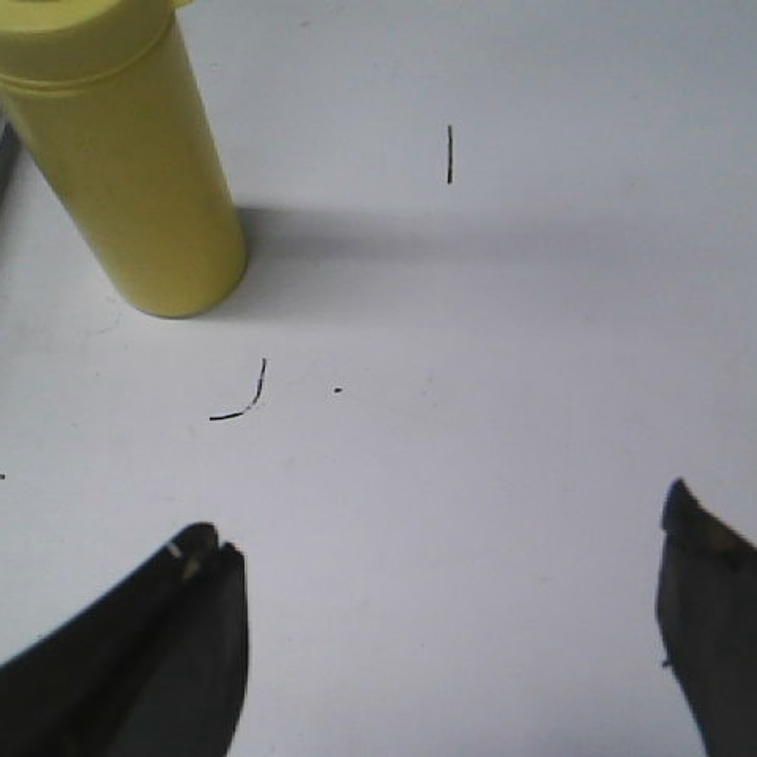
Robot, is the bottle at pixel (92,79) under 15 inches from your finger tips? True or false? true
